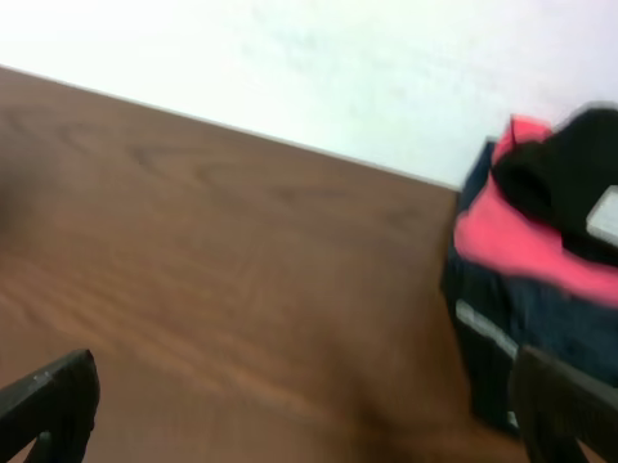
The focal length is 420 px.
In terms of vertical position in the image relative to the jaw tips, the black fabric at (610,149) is further up.
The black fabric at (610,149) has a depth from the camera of 34.5 centimeters.
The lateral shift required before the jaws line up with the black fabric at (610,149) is 25.7 centimeters to the right.
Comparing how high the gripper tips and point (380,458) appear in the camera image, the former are higher.
